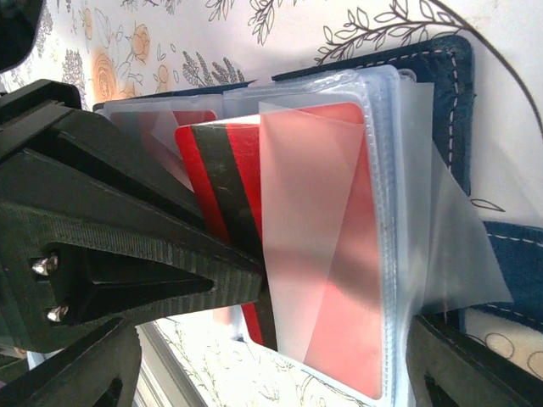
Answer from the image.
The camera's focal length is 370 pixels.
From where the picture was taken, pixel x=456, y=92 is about 8.1 centimeters away.
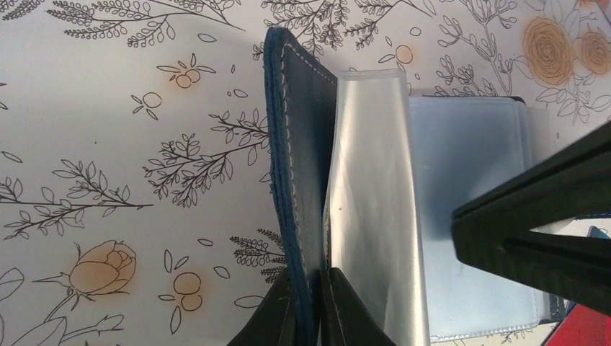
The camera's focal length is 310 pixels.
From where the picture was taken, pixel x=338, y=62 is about 13.1 centimeters away.
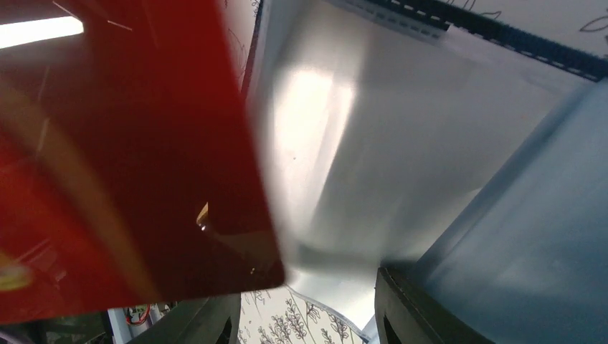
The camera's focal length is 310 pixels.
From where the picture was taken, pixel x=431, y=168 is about 8.4 centimeters away.
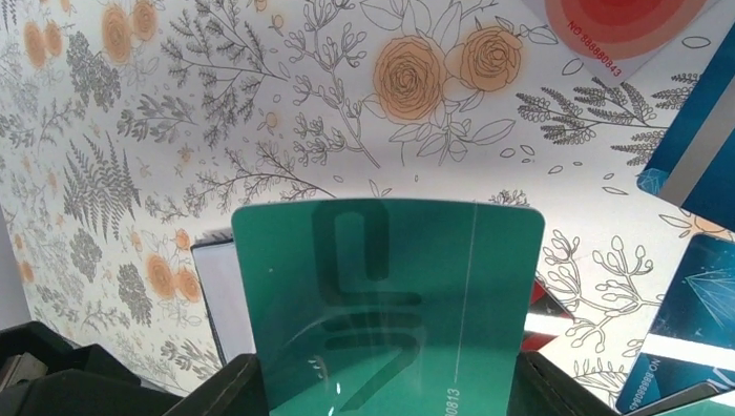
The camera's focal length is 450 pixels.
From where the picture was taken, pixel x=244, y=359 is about 8.7 centimeters away.
